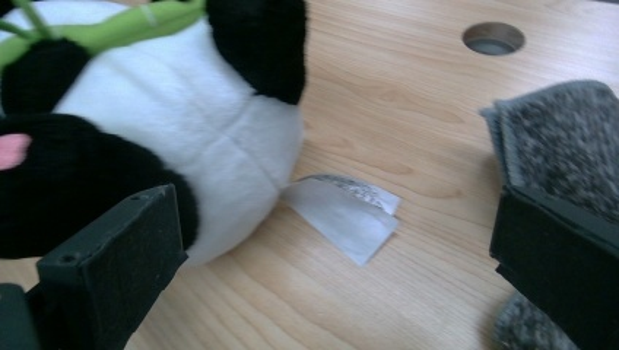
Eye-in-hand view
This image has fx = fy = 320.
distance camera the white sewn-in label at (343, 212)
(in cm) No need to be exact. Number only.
20
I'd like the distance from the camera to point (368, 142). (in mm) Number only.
231
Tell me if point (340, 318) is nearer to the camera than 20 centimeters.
yes
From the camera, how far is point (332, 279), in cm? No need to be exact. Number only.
18
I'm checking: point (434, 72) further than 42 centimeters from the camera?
no
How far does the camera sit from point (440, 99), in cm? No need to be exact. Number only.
24
